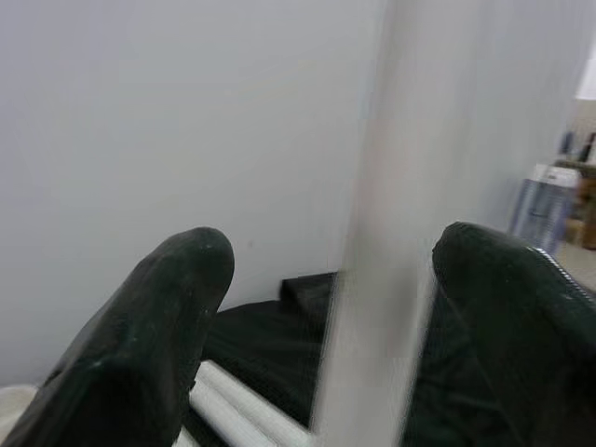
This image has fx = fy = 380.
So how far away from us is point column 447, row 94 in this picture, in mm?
104
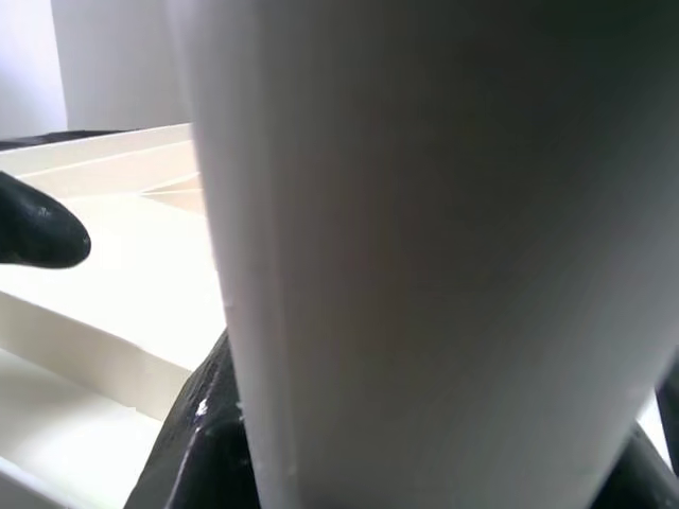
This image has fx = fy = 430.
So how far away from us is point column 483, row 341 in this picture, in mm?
68
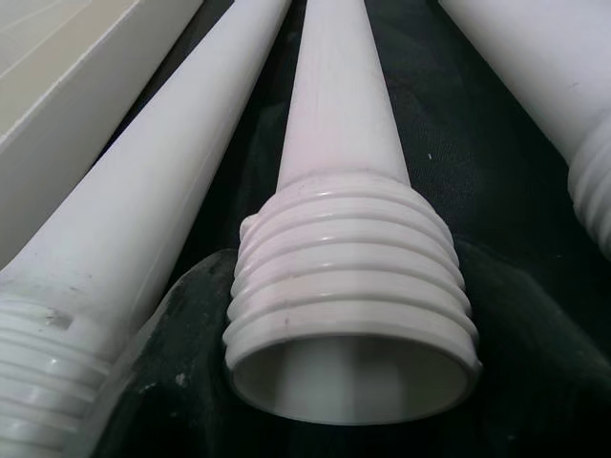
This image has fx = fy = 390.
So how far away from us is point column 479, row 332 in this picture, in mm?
63
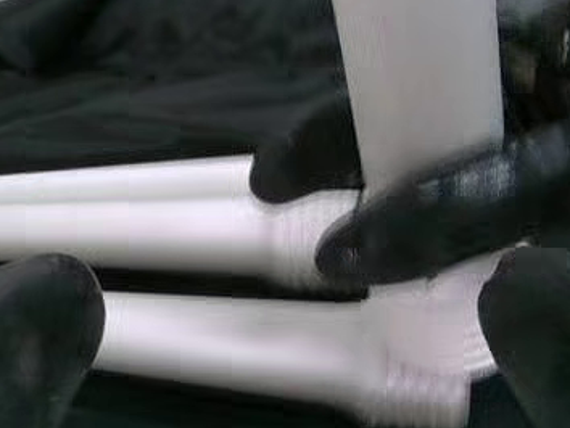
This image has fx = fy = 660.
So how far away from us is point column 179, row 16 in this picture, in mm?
599
